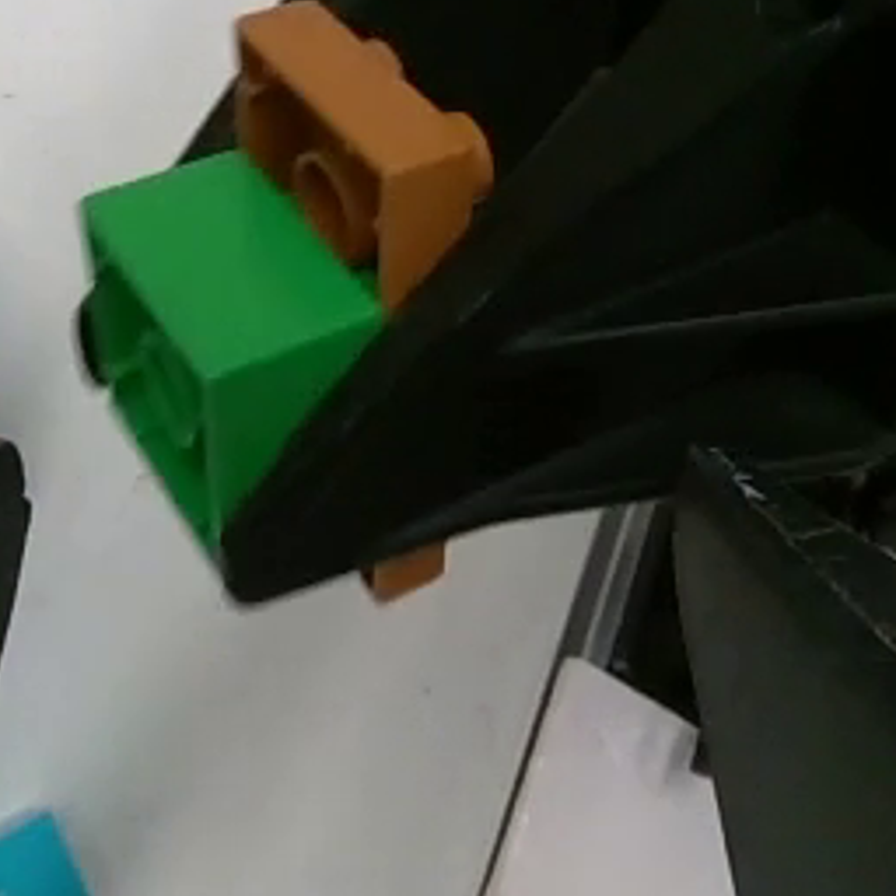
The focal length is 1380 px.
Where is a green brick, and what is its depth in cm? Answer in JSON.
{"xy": [225, 316], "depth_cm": 13.1}
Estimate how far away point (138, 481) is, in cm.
42.5
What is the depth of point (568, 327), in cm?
13.7
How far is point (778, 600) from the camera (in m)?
0.108
